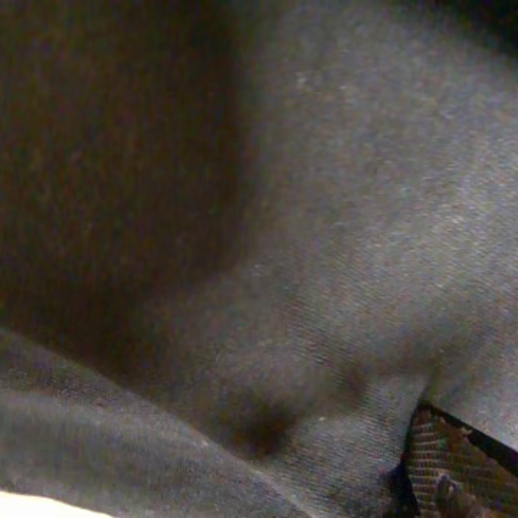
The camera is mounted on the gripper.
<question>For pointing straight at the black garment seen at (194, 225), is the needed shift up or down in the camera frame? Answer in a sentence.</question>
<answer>Aiming the end effector at the black garment requires, in the camera image, a move up.</answer>
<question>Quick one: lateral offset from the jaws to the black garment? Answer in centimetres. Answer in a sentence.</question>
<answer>The horizontal offset in the image from the tool tip to the black garment is 0.1 centimetres to the right.</answer>
